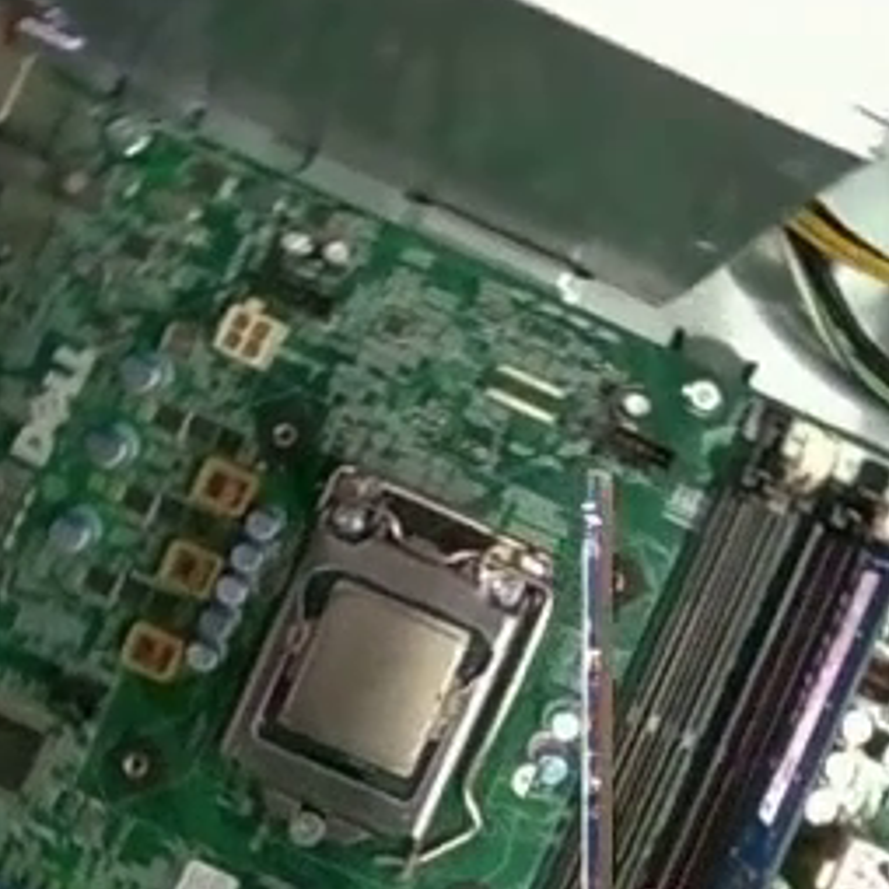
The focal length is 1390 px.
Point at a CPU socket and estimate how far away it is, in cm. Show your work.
Position in the image: (411, 617)
Edges: (317, 811), (454, 516)
Size in the image = √((454 - 317)² + (811 - 516)²) = 325 px
Physical size ≈ 6.7 cm
Depth = focal length · physical size / size in the image = 1390 · 6.7 / 325 = 28.7 cm
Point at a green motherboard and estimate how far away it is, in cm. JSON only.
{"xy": [250, 446], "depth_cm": 29.1}
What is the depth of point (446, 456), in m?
0.293
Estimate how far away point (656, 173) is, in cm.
19.8
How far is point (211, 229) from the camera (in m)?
0.291
